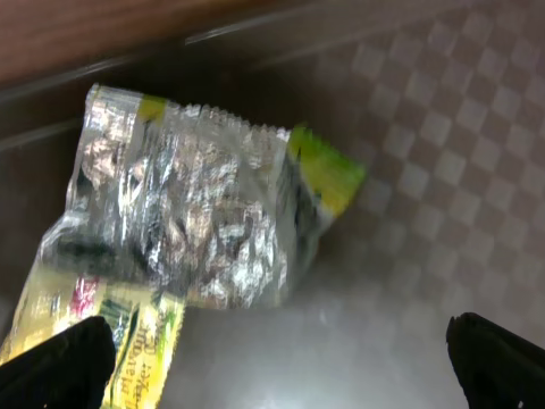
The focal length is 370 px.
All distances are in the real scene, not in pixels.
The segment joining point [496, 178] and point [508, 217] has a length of 1.8cm.
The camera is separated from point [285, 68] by 15.2cm.
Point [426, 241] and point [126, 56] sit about 14.4cm from each other.
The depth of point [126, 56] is 14.6cm.
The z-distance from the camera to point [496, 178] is 15.9cm.
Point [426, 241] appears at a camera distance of 15.5cm.
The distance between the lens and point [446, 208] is 15.6cm.
